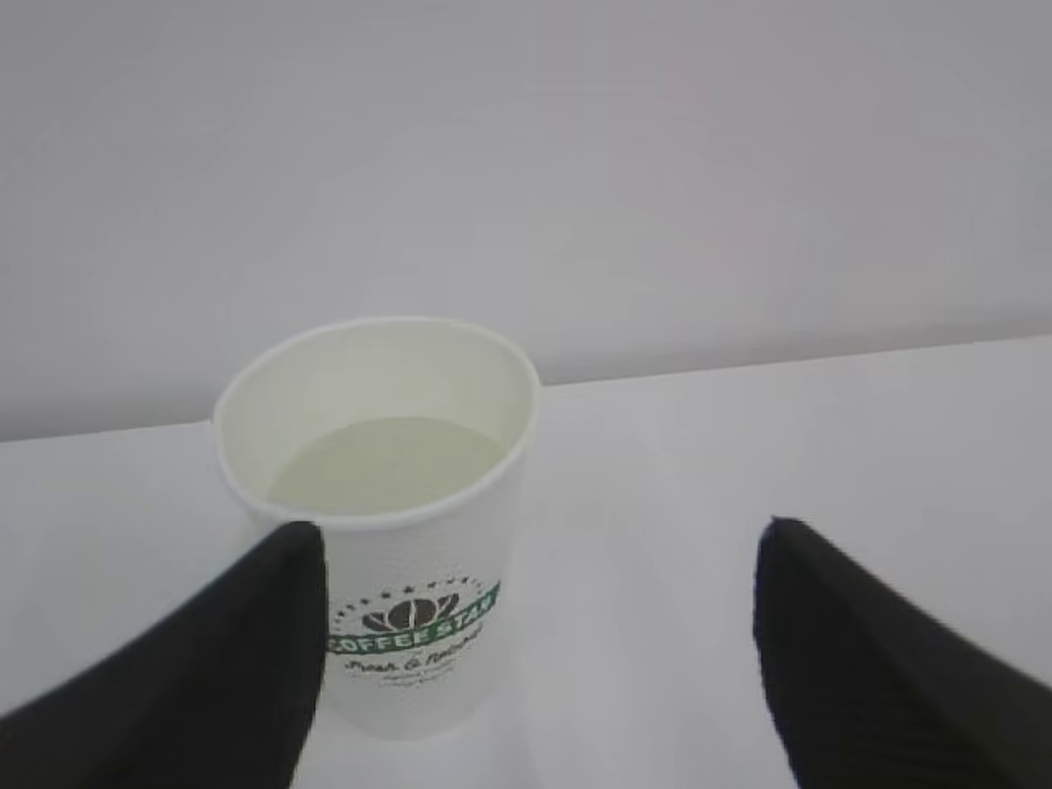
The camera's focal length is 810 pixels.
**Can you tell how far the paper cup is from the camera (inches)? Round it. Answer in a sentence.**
The z-distance from the camera to the paper cup is 8 in.

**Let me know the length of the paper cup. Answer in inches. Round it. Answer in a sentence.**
The overall length of the paper cup works out to 5 in.

